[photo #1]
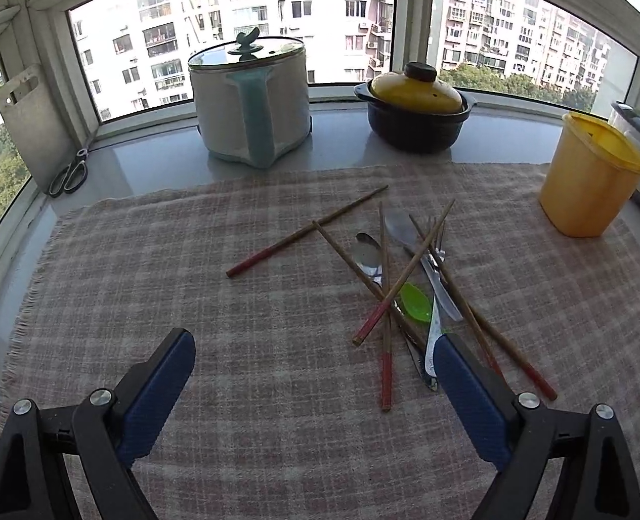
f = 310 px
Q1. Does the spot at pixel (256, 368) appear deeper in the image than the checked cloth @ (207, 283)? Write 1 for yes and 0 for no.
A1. 0

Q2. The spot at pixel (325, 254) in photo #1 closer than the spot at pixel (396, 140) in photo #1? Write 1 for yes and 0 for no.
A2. 1

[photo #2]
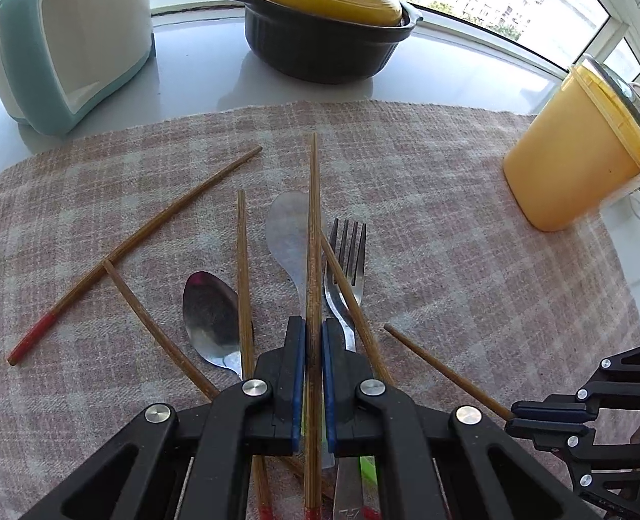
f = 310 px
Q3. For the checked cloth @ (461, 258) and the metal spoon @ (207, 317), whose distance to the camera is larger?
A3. the checked cloth

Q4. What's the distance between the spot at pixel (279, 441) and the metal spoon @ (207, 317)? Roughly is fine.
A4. 10 centimetres

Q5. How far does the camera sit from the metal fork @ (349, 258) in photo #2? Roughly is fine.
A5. 19 centimetres

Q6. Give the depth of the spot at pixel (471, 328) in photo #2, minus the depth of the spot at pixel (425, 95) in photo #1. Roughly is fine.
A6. -18 centimetres

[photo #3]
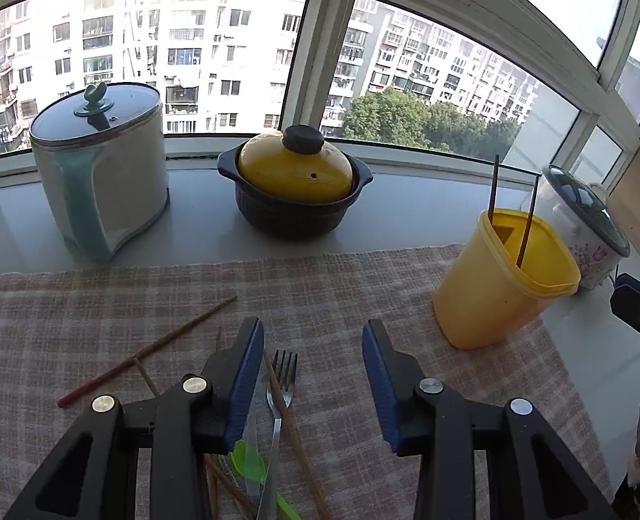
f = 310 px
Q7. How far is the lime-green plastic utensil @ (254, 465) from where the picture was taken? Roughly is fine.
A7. 21 centimetres

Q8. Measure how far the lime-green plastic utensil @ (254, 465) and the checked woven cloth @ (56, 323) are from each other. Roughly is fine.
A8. 24 centimetres

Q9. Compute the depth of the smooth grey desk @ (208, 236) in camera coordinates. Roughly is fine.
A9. 37 centimetres

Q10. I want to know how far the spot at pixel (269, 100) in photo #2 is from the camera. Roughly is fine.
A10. 23 centimetres

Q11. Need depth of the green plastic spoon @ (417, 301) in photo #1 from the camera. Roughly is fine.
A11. 27 centimetres

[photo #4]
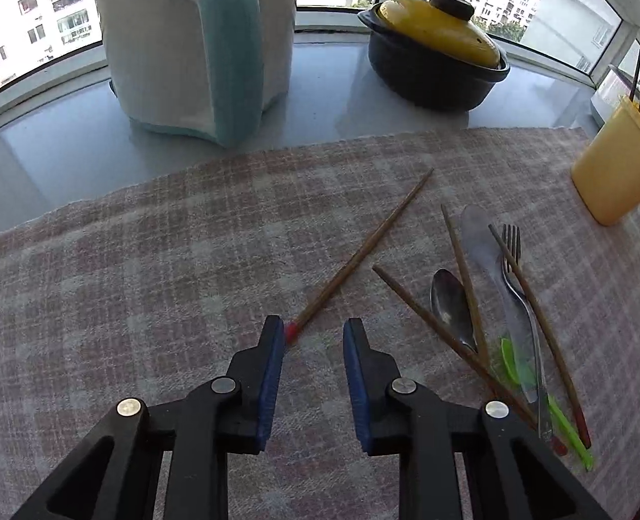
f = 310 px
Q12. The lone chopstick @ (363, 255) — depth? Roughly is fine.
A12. 20 centimetres

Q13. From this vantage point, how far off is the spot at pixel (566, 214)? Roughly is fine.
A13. 26 centimetres

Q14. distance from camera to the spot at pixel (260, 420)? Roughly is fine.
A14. 7 centimetres

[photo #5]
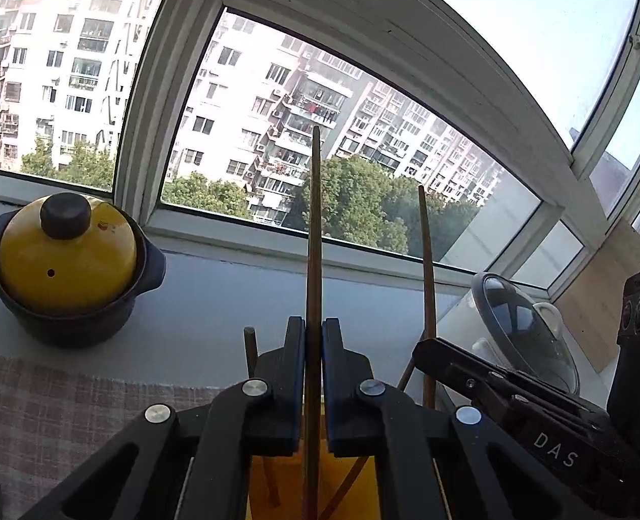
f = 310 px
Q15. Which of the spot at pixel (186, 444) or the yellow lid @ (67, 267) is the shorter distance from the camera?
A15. the spot at pixel (186, 444)

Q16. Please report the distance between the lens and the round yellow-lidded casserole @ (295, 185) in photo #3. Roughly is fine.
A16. 33 centimetres

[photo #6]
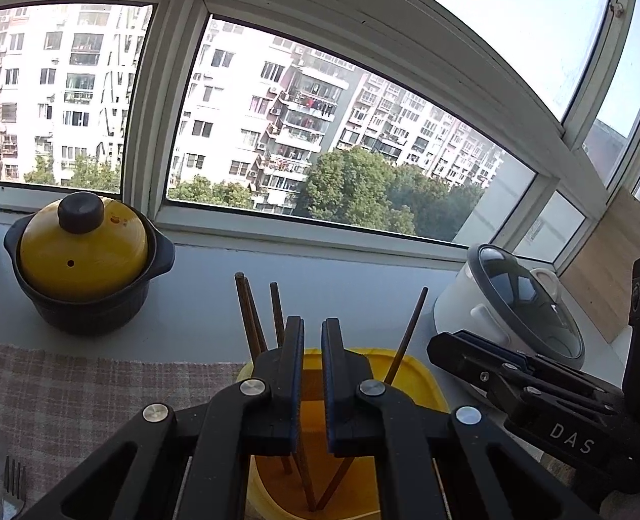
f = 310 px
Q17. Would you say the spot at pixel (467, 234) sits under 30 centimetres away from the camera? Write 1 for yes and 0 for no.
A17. 0

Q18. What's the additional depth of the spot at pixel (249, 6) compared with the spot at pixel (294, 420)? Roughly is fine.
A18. 18 centimetres

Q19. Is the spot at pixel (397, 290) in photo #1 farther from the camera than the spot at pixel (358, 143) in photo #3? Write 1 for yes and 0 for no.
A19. 0

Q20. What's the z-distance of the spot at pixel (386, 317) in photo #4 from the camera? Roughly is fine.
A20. 19 centimetres

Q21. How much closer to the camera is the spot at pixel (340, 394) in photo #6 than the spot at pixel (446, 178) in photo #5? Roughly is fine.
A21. 46 centimetres

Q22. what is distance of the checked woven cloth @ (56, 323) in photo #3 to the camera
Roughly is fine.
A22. 23 centimetres

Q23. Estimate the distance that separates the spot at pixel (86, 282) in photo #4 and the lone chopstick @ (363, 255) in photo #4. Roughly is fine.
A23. 18 centimetres

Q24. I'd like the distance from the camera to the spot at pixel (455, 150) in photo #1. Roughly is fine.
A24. 45 centimetres

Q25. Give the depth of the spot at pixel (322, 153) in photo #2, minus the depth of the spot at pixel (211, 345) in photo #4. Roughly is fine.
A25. 6 centimetres

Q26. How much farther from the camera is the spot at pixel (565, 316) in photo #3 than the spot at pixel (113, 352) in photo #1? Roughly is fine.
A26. 19 centimetres

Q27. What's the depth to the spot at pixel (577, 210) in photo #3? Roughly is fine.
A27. 41 centimetres

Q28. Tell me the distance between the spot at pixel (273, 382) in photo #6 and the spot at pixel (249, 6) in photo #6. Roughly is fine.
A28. 36 centimetres

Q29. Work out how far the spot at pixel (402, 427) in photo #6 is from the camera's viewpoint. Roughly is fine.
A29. 6 centimetres

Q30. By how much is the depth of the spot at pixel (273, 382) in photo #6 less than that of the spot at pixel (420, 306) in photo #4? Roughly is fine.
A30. 11 centimetres

